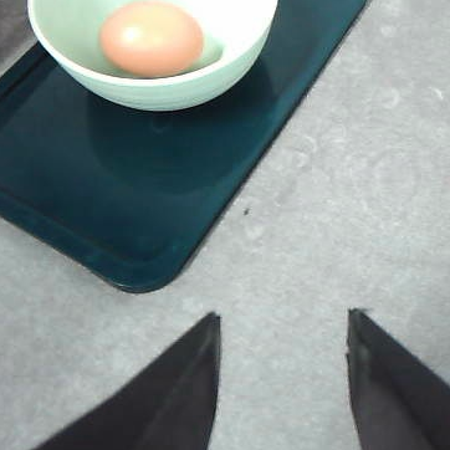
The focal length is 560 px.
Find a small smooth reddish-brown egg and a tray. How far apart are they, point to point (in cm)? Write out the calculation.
Small smooth reddish-brown egg: at (149, 37), depth ≈ 31.7 cm
Tray: at (121, 187), depth ≈ 31.5 cm
Offset in the image plane ≈ 8.5 cm
Depth offset = 31.7 − 31.5 = 0.2 cm
Distance = √(offset in the image plane² + depth offset²) = √(8.5² + 0.2²) = 8.5 cm
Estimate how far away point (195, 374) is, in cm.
9.6
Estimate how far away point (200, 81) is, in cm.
28.7
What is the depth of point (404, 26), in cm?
38.0
